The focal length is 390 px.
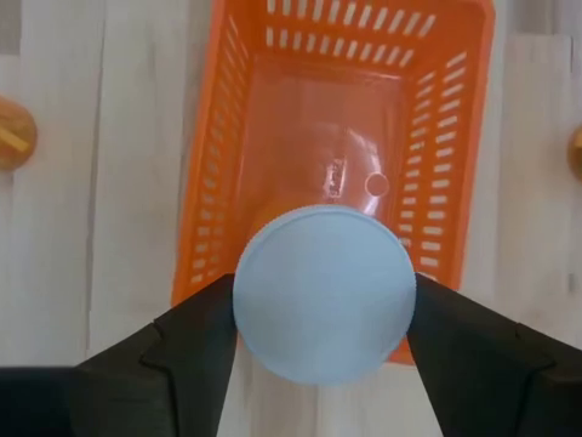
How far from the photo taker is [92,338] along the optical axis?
20.7 centimetres

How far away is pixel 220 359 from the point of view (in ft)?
0.278

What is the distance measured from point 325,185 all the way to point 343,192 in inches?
0.42

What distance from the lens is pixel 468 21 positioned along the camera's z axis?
160mm

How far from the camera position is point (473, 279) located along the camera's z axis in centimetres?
21.8

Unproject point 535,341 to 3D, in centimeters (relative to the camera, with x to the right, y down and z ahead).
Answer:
(4.1, 2.1, 6.7)

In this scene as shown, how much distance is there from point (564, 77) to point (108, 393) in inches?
10.54

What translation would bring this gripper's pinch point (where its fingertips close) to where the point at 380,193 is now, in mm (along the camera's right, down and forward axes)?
(40, -33, 105)

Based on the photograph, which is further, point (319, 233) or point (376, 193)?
point (376, 193)

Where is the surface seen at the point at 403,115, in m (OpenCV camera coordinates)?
(0.059, -0.054, 0.210)

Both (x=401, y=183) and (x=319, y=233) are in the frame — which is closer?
(x=319, y=233)

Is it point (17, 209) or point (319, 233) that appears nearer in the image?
point (319, 233)

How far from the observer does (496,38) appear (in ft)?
0.720

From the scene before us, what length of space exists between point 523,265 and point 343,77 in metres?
0.144

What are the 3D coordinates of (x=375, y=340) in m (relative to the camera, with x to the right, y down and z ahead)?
(0.021, 0.030, 0.096)

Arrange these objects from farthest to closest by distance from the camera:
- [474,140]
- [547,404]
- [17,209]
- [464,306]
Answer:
[17,209] → [474,140] → [464,306] → [547,404]

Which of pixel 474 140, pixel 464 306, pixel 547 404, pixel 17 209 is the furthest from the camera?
pixel 17 209

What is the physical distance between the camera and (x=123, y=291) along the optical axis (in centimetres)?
20.8

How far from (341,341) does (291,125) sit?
142mm

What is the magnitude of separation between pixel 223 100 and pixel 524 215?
17.4 centimetres

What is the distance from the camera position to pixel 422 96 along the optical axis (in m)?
0.191

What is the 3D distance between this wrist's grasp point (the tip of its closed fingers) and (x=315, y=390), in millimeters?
128

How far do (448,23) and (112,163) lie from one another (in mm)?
174

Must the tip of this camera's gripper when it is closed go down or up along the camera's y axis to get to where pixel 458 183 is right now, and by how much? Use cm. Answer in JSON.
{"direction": "up", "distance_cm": 3.3}

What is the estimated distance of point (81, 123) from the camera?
0.207 m

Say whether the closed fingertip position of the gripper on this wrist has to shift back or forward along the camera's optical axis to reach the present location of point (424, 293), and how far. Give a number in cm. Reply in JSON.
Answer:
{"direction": "back", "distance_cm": 1.7}

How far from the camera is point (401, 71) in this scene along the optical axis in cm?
20.3
